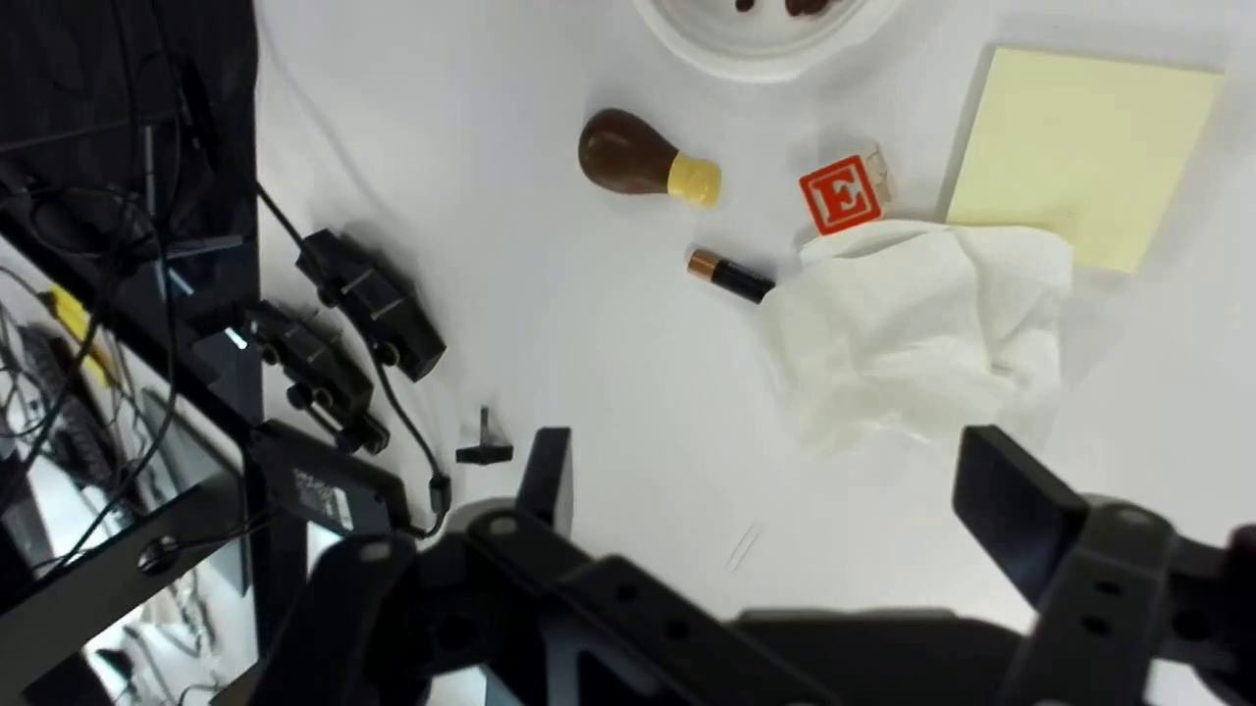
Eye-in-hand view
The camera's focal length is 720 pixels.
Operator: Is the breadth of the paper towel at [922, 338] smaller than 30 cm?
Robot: yes
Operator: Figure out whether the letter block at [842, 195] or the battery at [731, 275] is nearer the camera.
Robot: the letter block
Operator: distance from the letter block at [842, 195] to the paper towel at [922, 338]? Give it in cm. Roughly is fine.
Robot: 8 cm
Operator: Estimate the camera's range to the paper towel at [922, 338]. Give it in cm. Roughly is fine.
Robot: 35 cm
